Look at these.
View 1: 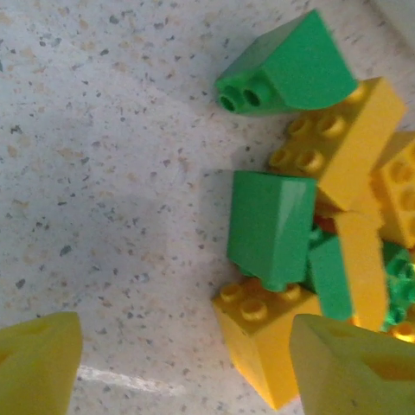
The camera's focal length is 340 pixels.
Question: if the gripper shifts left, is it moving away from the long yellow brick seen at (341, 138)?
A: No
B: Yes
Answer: B: Yes

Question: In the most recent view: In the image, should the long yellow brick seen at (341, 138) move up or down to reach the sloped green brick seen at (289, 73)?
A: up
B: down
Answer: A: up

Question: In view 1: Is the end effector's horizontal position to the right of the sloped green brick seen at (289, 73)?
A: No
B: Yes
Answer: A: No

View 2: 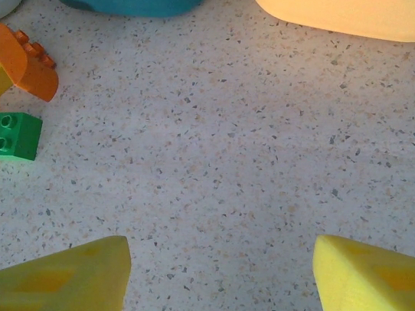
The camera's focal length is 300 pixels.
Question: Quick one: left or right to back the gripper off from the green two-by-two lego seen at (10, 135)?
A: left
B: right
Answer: B: right

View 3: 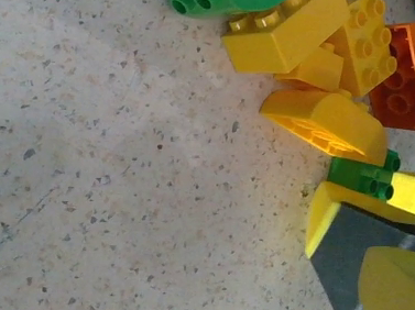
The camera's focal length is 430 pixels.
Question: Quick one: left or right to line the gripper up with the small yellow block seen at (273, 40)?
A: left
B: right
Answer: B: right

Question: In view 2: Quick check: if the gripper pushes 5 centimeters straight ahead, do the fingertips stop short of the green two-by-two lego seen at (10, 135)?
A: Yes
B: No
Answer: A: Yes

